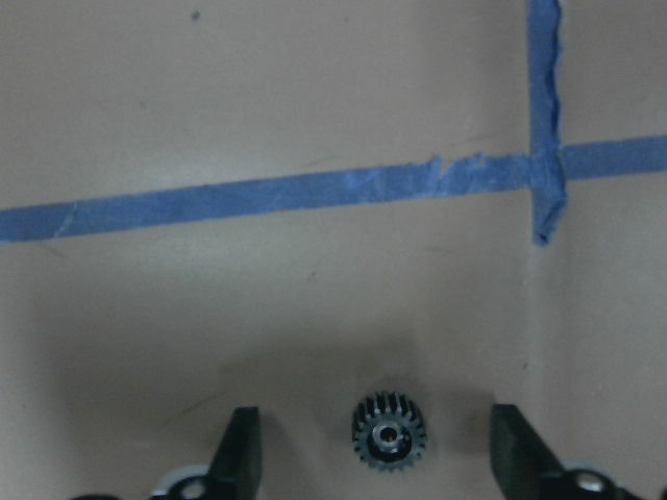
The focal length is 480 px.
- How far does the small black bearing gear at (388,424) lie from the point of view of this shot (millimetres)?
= 143
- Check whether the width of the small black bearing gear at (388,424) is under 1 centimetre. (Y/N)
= N
